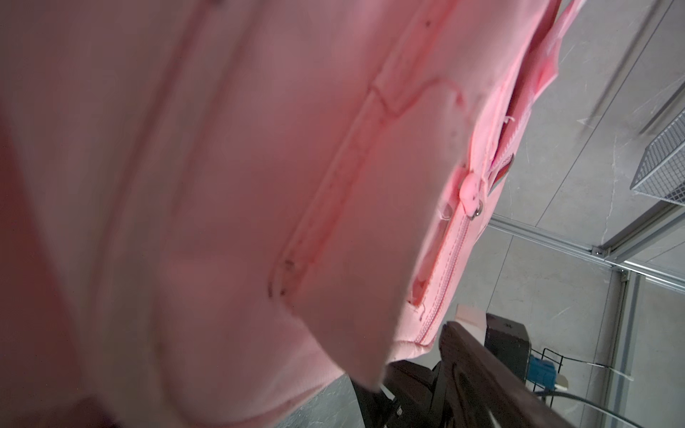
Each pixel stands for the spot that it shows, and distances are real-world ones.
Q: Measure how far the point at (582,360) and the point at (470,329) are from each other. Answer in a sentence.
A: Measured in 3D, the distance from the point at (582,360) to the point at (470,329) is 80.4 centimeters.
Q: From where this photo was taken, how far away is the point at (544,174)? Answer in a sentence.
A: The photo places the point at (544,174) at a depth of 61.5 centimeters.
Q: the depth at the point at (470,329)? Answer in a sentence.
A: The estimated depth of the point at (470,329) from the camera is 15.6 centimeters.
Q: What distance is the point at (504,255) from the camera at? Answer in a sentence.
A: Relative to the camera, the point at (504,255) sits at a depth of 82.6 centimeters.
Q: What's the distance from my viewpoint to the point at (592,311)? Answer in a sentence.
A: Along the camera's viewing axis, the point at (592,311) is 67.9 centimeters out.
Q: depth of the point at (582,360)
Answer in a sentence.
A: The distance from the camera to the point at (582,360) comes out to 63.9 centimeters.
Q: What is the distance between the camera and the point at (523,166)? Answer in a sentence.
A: The distance between the lens and the point at (523,166) is 63.0 centimeters.
